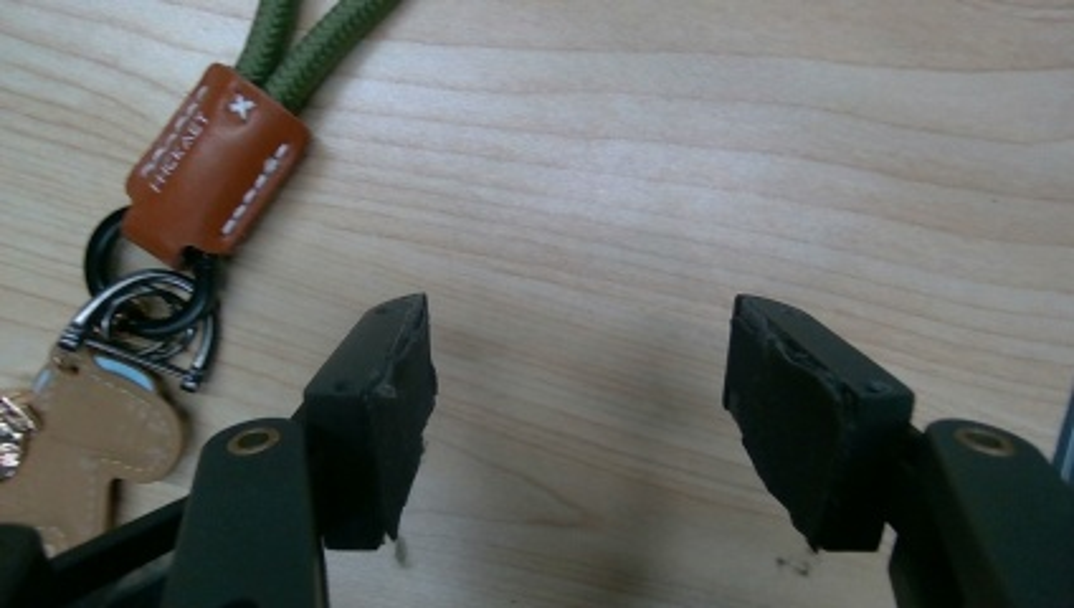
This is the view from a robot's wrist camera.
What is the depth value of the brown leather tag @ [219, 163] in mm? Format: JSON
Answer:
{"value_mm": 108}
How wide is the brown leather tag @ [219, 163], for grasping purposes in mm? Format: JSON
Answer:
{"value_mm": 24}
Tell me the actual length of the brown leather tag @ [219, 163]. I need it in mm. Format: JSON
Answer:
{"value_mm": 38}
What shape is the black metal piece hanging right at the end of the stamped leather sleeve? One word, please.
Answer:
Ring
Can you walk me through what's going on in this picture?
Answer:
Two black gripper fingers reach in from the bottom of the view, held apart with nothing between them. Below them is a light wood-grain surface, and on the left lies a keychain with a green braided cord, a reddish-brown leather piece, dark metal rings and a tan stitched charm.
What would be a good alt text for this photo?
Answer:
A black robotic gripper hovers open over a pale wooden surface beside a keychain with a green cord and leather pieces.
